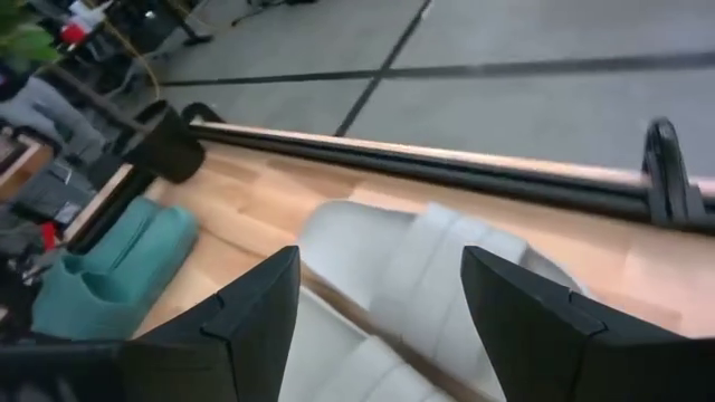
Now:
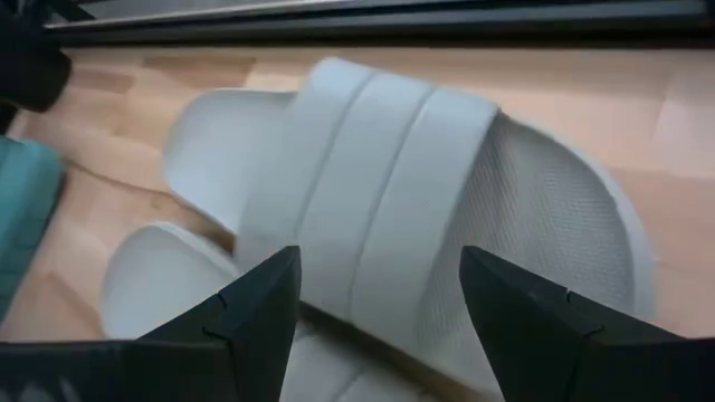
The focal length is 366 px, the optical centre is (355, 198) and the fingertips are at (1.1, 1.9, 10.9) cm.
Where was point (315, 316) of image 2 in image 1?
[413, 359]
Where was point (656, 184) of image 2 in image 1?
[620, 302]
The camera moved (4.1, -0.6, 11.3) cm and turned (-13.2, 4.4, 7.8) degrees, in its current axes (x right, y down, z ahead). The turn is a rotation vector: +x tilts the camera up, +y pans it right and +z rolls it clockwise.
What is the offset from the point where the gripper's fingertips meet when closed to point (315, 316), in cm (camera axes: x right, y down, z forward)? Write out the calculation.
Match in image 1: (413, 359)
Lens distortion: small
With the camera's turn undone = (413, 359) rotated by (13.2, -4.4, -7.8) degrees = (396, 259)
Disparity in x = 396 - 315 = 81 px
Pixels from centre = 396 - 355 = 41 px
Depth = (focal length · move right - pixels from centre · move ahead) / disparity = (366 · 4.1 - 41 · 11.3) / 81 = (1500.6 - 463.3) / 81 = 1037.3 / 81 = 12.8 cm
Right of the camera = (x - centre x) · depth / focal length = (315 - 355) · 12.8 / 366 = -1.4 cm
Down from the camera = (y - centre y) · depth / focal length = (316 - 198) · 12.8 / 366 = 4.1 cm
From the fingertips = (right, down, depth) - fingertips = (-1.4, 4.1, 12.8) - (1.1, 1.9, 10.9) = (-2.5, 2.2, 1.9) cm
If I closed now, would that point be between the fingertips? no
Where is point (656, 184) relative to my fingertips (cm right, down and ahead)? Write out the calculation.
Match in image 1: (620, 302)
Lens distortion: small
With the camera's turn undone = (620, 302) rotated by (13.2, -4.4, -7.8) degrees = (578, 180)
Disparity in x = 578 - 656 = -78 px
Pixels from centre = 578 - 355 = 223 px
Depth = (focal length · move right - pixels from centre · move ahead) / disparity = (366 · 4.1 - 223 · 11.3) / (-78) = (1500.6 - 2519.9) / (-78) = -1019.3 / (-78) = 13.1 cm
Right of the camera = (x - centre x) · depth / focal length = (656 - 355) · 13.1 / 366 = 10.8 cm
Down from the camera = (y - centre y) · depth / focal length = (184 - 198) · 13.1 / 366 = -0.5 cm
From the fingertips = (right, down, depth) - fingertips = (10.8, -0.5, 13.1) - (1.1, 1.9, 10.9) = (9.7, -2.4, 2.2) cm
If I closed now, would that point be between the fingertips? no
